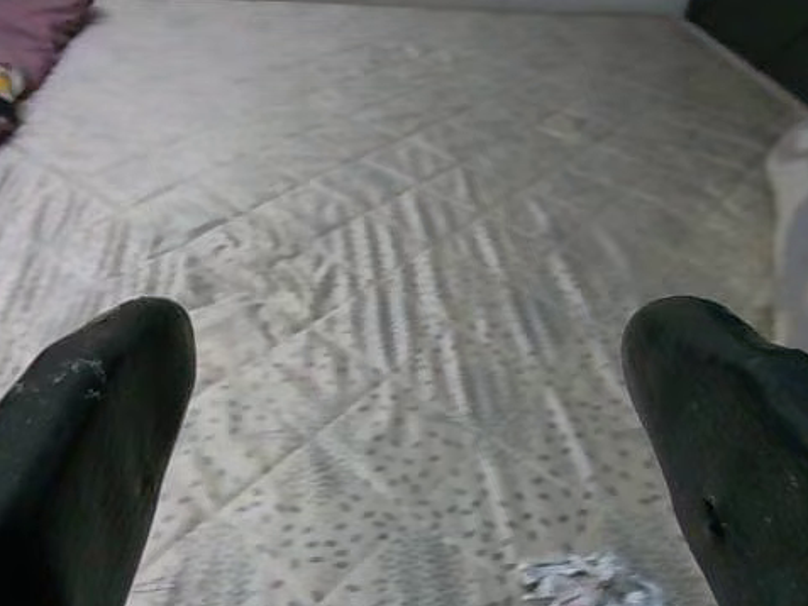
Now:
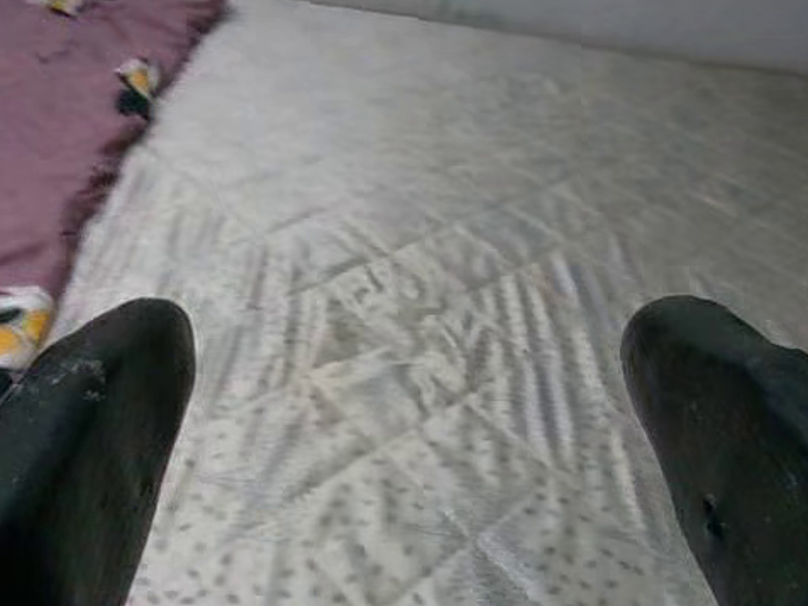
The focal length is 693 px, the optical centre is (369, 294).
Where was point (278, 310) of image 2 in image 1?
[138, 273]
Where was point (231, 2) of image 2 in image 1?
[96, 5]
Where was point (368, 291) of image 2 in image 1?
[225, 247]
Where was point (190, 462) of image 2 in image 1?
hidden
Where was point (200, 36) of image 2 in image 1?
[67, 40]
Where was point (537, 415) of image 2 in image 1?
[377, 331]
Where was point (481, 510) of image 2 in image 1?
[319, 413]
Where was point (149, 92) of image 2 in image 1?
[13, 95]
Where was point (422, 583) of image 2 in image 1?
[262, 478]
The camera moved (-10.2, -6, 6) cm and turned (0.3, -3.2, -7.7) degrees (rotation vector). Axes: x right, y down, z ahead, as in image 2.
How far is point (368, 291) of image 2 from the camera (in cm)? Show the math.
Match in image 1: (225, 247)
Lens distortion: small
Without the rotation = (225, 247) rotated by (-0.3, 3.2, 7.7) degrees = (272, 235)
Shift in x = 272 - 368 = -96 px
Pixels from centre = 272 - 369 = -97 px
Depth = (focal length * move right - pixels from centre * move ahead) / shift = (693 * (-10.2) - (-97) * 6) / (-96) = (-7068.6 - (-582)) / (-96) = -6486.6 / (-96) = 67.6 cm
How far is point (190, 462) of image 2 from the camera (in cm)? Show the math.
Match in image 1: hidden, so can't triangulate
Estimated depth ~ 49.4 cm
